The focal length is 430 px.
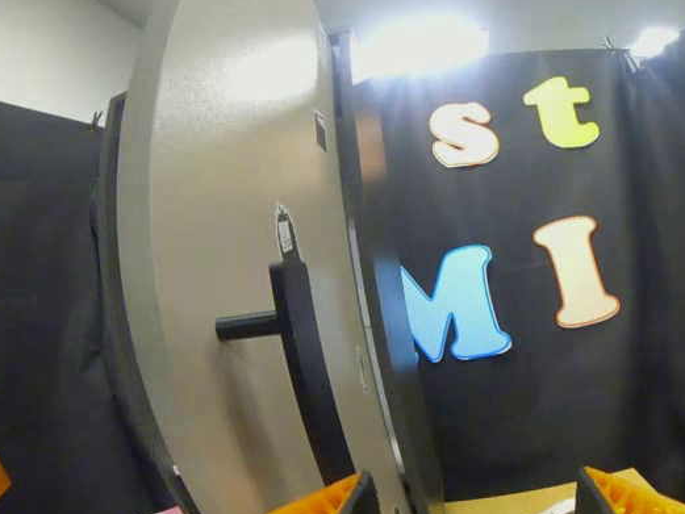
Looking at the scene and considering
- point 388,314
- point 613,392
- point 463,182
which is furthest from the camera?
point 463,182

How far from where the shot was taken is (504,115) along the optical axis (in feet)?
3.265

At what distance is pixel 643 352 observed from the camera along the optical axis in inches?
28.07

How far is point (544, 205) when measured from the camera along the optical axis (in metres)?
0.880

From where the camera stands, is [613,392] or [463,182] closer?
[613,392]

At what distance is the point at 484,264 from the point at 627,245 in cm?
34.6

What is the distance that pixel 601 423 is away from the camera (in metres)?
0.683

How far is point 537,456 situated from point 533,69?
1170 millimetres

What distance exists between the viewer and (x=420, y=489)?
429mm

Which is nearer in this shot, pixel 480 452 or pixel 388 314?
pixel 388 314

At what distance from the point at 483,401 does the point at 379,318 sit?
481 millimetres

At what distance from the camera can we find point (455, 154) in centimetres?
99.5

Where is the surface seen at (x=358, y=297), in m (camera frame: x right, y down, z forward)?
(0.017, 0.051, 0.464)

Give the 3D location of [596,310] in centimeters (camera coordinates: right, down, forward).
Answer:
(53.3, 12.8, 76.3)

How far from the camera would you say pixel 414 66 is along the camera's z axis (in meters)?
1.141

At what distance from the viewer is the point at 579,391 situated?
0.720m

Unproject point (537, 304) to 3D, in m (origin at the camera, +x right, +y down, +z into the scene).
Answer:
(0.407, 0.113, 0.808)

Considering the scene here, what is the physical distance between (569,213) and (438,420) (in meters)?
0.608

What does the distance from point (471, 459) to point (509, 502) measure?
155 mm

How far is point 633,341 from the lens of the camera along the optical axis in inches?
28.31

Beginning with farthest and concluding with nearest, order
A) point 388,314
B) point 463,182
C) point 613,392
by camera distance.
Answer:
point 463,182, point 613,392, point 388,314

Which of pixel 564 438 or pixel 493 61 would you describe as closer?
pixel 564 438

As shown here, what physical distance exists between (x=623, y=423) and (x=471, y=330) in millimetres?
418
